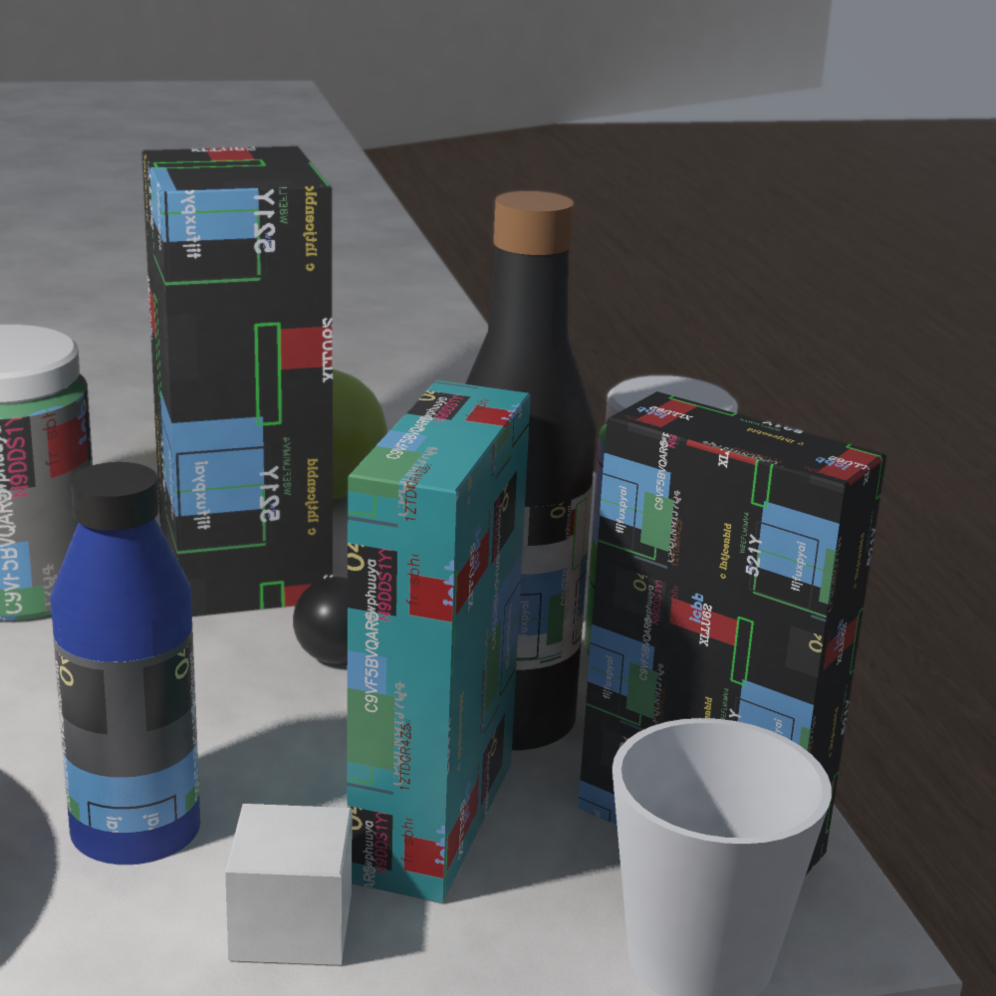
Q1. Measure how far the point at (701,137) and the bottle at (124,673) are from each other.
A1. Roughly 192.2 in.

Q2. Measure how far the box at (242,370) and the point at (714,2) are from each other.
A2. Roughly 204.9 in.

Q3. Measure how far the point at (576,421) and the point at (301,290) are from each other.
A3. Roughly 6.4 in.

